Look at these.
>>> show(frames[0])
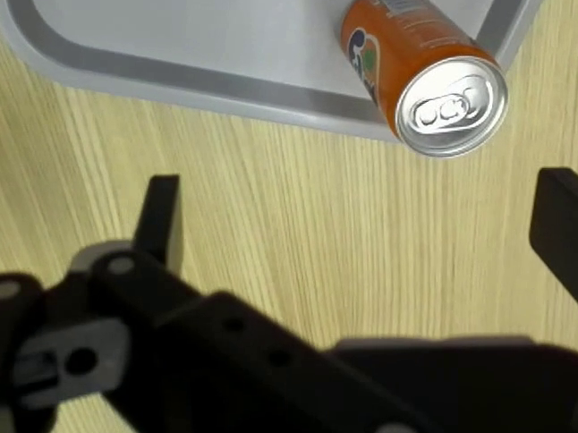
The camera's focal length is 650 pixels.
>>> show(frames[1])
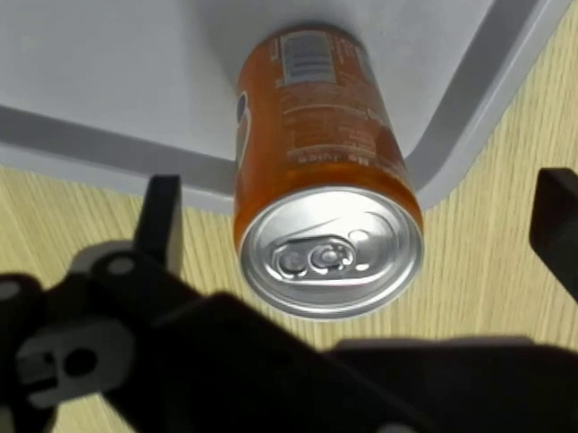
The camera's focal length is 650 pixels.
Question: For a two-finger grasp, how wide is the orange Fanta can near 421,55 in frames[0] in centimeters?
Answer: 5.4

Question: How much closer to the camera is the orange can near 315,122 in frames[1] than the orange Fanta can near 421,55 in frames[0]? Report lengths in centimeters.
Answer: 9.4

